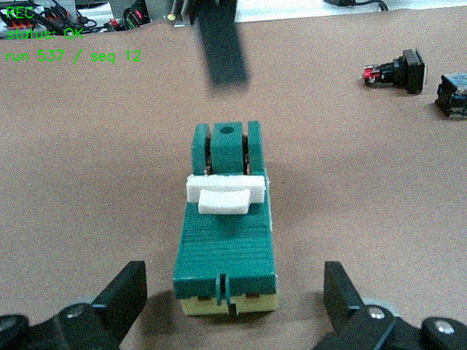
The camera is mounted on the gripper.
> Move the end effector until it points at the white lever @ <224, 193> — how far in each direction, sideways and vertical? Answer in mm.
Left 5 mm, then up 49 mm.
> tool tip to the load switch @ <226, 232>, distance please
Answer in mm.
37 mm.
